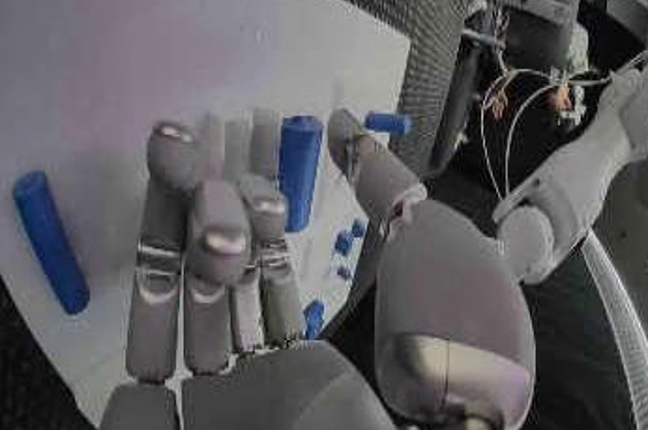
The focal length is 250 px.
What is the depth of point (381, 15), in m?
0.222
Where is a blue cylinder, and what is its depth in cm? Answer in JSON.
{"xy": [300, 135], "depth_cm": 14.2}
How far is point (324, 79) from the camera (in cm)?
18.3
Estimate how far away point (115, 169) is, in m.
0.092
